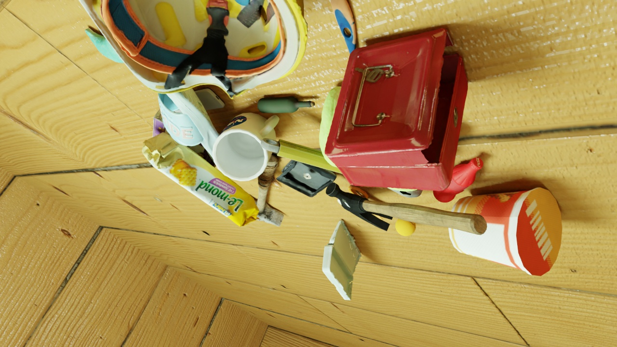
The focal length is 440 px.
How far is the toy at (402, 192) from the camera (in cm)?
63.7
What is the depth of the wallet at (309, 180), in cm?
87.9
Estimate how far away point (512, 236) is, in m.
0.617
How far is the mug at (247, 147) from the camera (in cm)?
74.8
